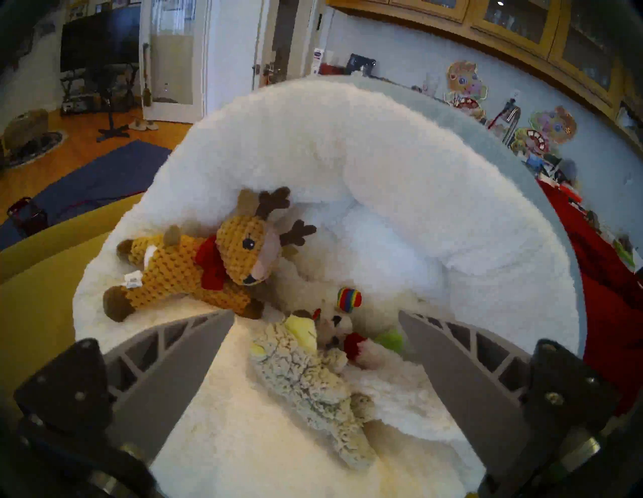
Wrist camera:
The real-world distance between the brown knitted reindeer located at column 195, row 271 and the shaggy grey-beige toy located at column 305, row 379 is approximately 13.8 cm.
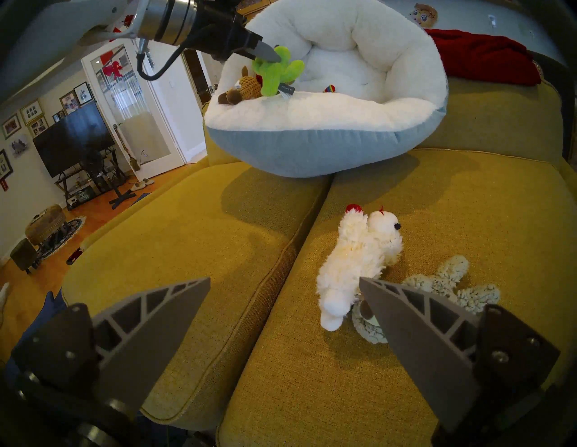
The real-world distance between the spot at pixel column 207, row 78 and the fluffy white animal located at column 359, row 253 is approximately 189.1 cm.
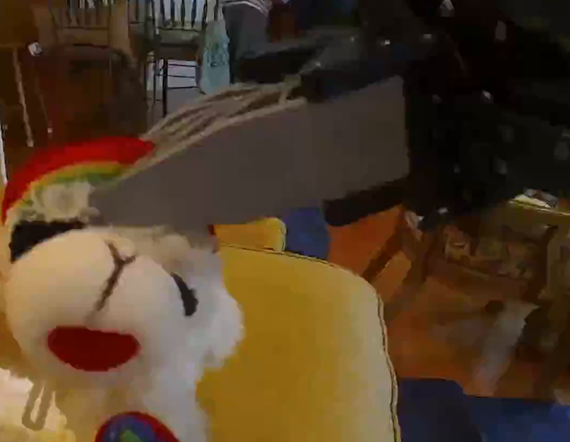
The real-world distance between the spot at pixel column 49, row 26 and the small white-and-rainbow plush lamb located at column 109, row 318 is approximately 346.8 cm.
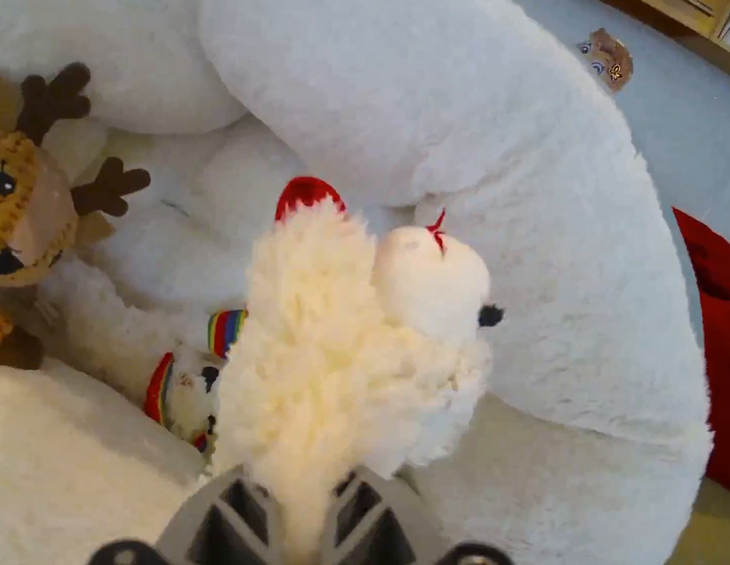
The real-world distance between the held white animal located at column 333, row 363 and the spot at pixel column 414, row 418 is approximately 2.3 cm.
